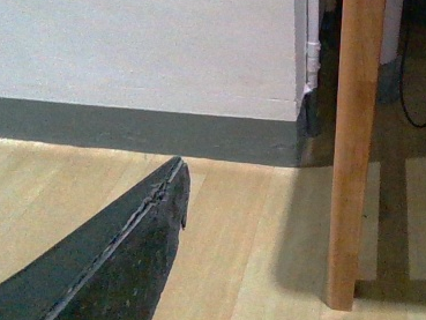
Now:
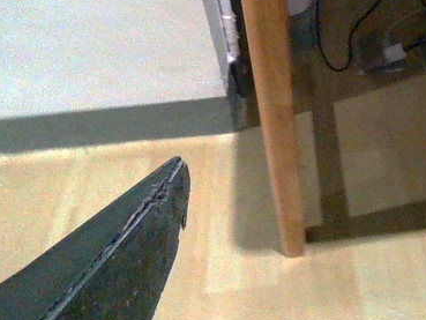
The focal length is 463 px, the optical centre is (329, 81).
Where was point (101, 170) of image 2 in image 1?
hidden
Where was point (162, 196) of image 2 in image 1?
on the gripper
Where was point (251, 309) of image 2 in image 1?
out of view
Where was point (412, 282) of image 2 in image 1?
out of view
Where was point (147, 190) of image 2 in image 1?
on the gripper
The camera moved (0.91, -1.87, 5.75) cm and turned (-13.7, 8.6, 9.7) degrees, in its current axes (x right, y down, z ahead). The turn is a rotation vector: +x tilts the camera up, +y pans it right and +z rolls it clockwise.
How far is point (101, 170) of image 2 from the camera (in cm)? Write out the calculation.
Match in image 1: hidden, so can't triangulate
Depth by eye: about 90.8 cm
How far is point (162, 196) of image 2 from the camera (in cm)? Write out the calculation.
Match in image 1: it moves with the camera, so can't triangulate
Depth by eye: about 8.6 cm
